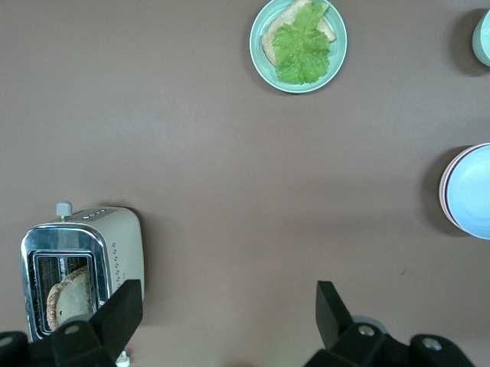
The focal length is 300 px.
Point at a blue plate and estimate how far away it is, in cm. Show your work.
Pixel: (468, 183)
Edge pixels: (467, 154), (467, 232)
Size in the image = 232 - 154 = 78 px
Physical size: about 16.5 cm
Distance = focal length * physical size / size in the image = 300 * 16.5 / 78 = 63.5 cm
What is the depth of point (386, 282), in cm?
68.5
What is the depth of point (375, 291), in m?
0.688
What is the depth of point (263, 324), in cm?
70.3
